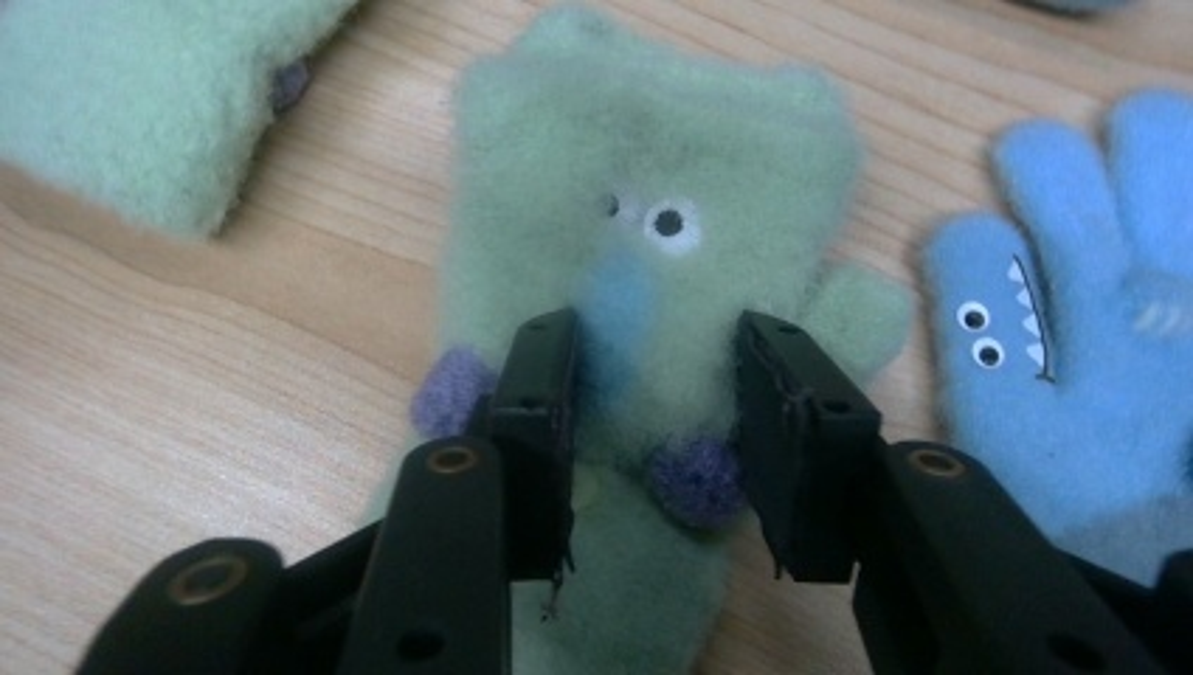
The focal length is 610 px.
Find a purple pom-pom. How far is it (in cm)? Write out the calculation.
Pixel: (693, 468)
Opposite edges: (696, 440), (696, 527)
Apparent size = 527 - 440 = 87 px
Real size ≈ 1.3 cm
Distance = focal length × real size / apparent size = 610 × 1.3 / 87 = 9.1 cm
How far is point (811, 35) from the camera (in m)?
0.131
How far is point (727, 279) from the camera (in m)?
0.088
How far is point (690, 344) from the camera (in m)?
0.088
